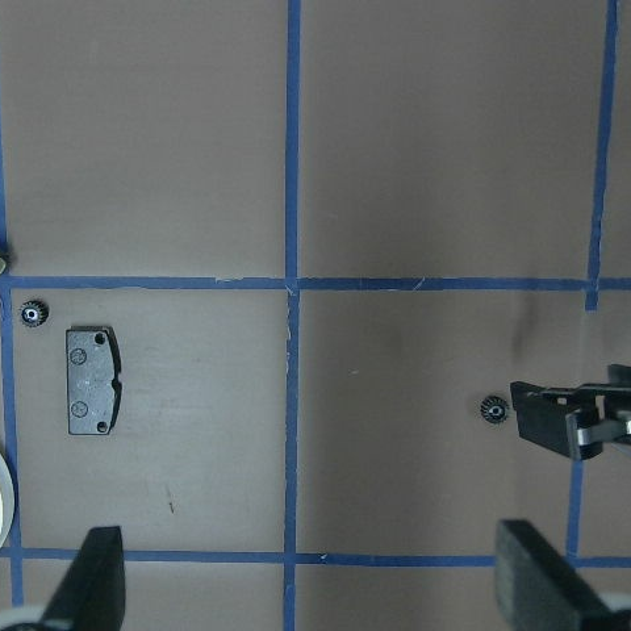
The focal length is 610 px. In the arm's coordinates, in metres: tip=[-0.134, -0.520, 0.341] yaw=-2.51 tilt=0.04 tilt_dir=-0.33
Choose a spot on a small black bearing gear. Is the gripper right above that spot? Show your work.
Small black bearing gear: pixel (33, 312)
Going straight down, the gripper lands at: (285, 353)
Error right in the picture ≈ -0.209 m
Error up in the picture ≈ 0.040 m
Picture right, in the arm's axes = (cos(yaw), sin(yaw)) = (cos(-2.51), sin(-2.51)) = (-0.807, -0.590)
Picture up, in the arm's axes = (-sin(yaw), cos(yaw)) = (0.590, -0.807)
Move = error right × picture right + error up × picture up = -0.209 × (-0.807, -0.590) + 0.040 × (0.590, -0.807) = (0.192, 0.091) m
Target = tip + move = (-0.134, -0.520) + (0.192, 0.091) = (0.058, -0.429) m
Distance to move = √(0.192² + 0.091²) = 0.212 m
Lined up (within 0.02 m)? 0.212 ≥ 0.02, so no
